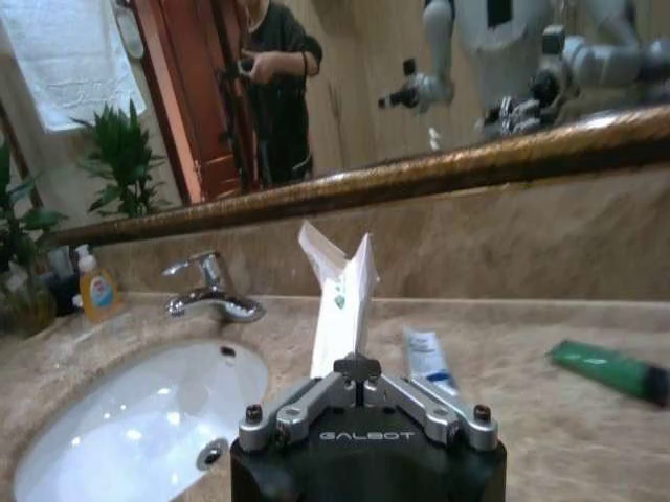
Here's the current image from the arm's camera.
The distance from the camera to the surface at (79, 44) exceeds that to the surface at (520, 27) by 0.247m.
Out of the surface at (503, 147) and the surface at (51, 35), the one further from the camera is the surface at (51, 35).
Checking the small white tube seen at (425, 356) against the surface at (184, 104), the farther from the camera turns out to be the surface at (184, 104).
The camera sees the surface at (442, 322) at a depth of 0.502m.
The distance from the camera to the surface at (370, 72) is 2.677m.
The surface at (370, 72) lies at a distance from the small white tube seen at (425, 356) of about 2.541m.
